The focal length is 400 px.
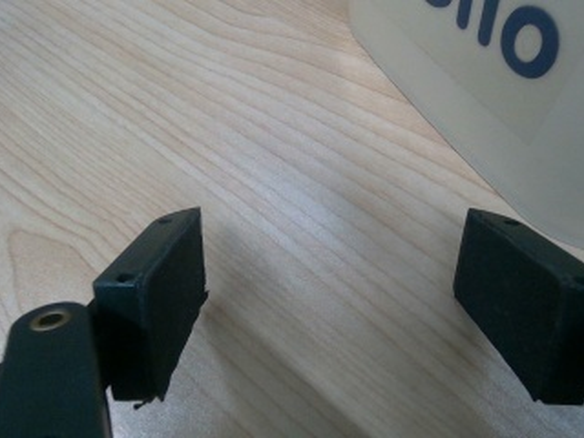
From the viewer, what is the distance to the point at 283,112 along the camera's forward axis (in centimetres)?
14.4

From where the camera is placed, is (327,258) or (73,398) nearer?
(73,398)

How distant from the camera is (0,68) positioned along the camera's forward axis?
0.174 meters

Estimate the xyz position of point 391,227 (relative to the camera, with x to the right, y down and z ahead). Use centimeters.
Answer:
(2.9, 0.2, 11.6)

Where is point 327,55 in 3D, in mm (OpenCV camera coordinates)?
(14, -65, 157)

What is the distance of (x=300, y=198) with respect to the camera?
0.408ft

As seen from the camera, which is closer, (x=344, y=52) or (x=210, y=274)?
(x=210, y=274)

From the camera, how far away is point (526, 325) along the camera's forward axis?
71 mm

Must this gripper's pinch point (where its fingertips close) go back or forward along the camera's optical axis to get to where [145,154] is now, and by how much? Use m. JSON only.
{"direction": "forward", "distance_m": 0.028}

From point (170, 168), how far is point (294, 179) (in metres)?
0.043

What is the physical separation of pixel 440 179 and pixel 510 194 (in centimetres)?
2.0

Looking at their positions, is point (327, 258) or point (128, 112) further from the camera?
point (128, 112)

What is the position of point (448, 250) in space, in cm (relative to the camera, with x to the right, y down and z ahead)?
(4.4, 0.9, 11.1)

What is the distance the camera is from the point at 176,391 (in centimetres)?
9.9

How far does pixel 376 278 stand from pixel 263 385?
0.134 feet

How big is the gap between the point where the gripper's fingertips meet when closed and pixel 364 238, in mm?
13

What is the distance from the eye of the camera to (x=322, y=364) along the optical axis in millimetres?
99

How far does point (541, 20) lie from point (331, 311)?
0.080 metres

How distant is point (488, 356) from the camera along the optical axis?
96mm

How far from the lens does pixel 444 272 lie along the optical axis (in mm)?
108

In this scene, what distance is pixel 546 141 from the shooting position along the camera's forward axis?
0.093 metres

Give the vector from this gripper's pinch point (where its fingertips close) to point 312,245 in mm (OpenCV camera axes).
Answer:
(-3, 1, 3)

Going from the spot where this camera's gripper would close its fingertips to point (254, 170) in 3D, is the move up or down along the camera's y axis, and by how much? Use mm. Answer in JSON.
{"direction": "up", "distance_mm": 22}

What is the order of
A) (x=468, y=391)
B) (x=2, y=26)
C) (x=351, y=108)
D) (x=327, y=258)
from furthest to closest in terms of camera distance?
(x=2, y=26) > (x=351, y=108) > (x=327, y=258) > (x=468, y=391)

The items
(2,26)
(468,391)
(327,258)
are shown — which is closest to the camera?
(468,391)

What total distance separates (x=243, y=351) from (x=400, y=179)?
2.73 inches
